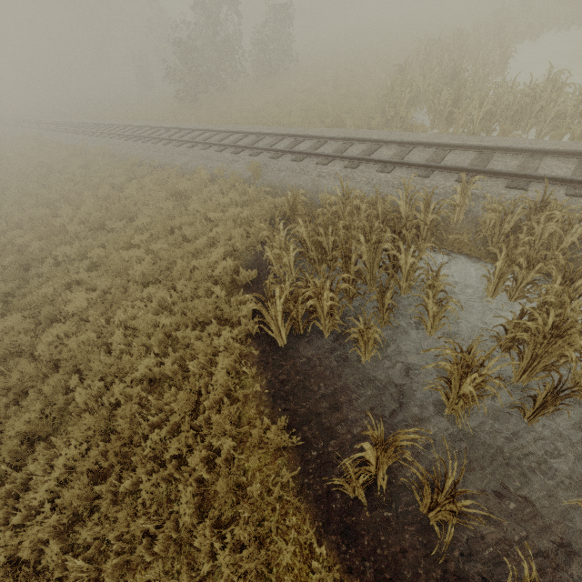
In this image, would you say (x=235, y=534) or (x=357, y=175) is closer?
(x=235, y=534)

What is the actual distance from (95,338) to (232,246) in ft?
14.6

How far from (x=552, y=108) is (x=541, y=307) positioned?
9.00 meters

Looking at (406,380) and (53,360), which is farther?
(53,360)

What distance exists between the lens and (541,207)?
599cm

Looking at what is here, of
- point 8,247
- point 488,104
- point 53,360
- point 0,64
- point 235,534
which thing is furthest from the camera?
point 0,64

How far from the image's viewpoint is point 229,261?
780 centimetres

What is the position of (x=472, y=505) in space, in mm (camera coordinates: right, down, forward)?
(2488, 2937, 3990)

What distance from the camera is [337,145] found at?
11.8m

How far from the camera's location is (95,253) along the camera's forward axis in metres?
9.82

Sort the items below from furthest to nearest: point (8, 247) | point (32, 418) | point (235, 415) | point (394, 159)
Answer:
point (8, 247), point (394, 159), point (32, 418), point (235, 415)

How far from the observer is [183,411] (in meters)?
5.29

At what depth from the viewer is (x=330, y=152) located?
11.5 metres

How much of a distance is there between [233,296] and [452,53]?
19.0 meters

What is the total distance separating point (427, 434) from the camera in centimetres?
469

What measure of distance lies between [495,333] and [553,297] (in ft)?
4.39

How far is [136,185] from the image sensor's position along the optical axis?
13844 mm

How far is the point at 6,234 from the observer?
12945 millimetres

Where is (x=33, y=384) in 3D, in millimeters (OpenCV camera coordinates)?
(-5897, 2132, 6656)

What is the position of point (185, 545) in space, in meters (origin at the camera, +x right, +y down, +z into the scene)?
(-1.55, 3.72, 4.25)

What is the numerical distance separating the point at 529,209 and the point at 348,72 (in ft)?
66.8

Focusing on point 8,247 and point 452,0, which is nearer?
point 8,247
